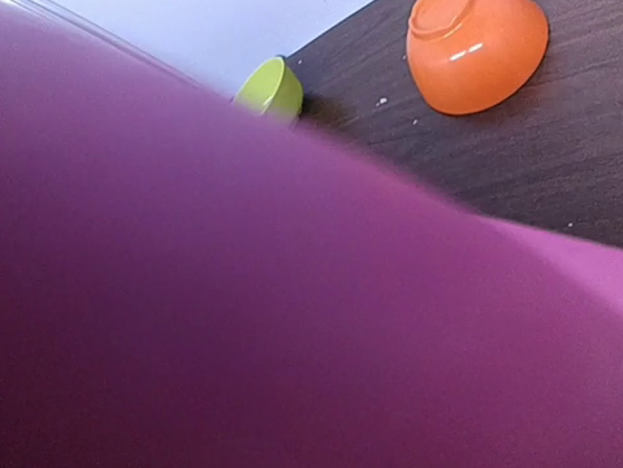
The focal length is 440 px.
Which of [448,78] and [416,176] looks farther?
[416,176]

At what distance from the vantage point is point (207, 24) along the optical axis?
1.899 feet

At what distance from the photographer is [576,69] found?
0.763ft

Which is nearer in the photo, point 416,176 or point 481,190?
point 481,190

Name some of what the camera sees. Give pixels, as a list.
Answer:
- small yellow-green bowl (269, 89)

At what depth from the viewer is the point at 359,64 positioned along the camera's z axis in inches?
16.99

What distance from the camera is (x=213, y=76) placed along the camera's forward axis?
0.691 meters

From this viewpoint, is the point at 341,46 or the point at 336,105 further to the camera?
the point at 341,46

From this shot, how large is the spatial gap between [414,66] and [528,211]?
141mm

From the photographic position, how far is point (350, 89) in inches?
16.84

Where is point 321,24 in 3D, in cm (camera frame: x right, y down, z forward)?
(1.3, -28.0, 54.5)

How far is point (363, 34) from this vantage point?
45.2cm

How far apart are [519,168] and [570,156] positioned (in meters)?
0.034

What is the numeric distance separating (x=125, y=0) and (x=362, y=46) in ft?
1.226

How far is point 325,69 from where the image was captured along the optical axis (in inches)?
19.07

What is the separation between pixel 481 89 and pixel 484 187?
69 mm

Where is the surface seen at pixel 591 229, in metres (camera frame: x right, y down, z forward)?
(0.145, -0.002, 0.197)

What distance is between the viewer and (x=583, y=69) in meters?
0.228
